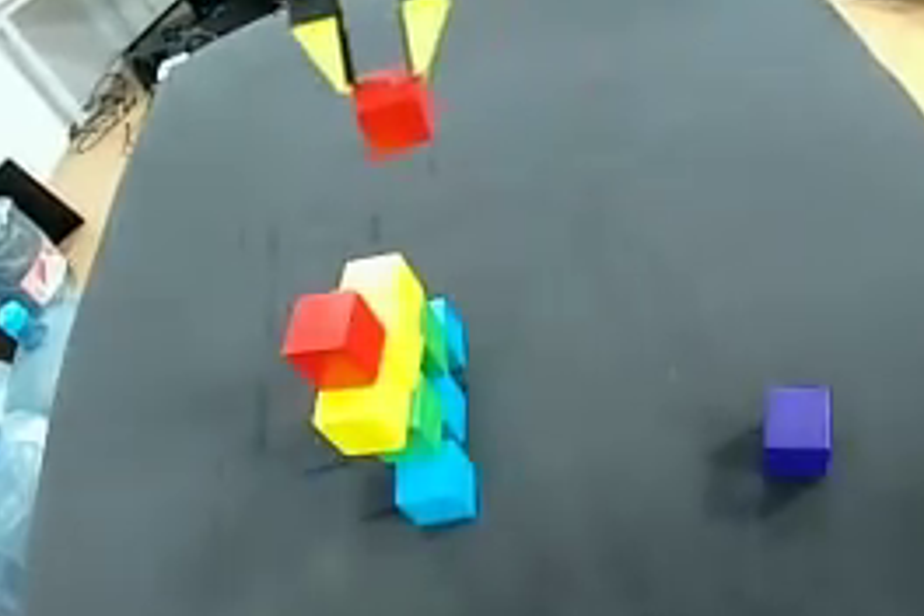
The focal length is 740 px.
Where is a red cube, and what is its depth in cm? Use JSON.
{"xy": [334, 341], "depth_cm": 29.1}
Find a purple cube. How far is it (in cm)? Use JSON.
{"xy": [799, 414], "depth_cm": 30.8}
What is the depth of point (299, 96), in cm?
64.1
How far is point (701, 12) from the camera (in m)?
0.531
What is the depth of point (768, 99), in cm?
45.7
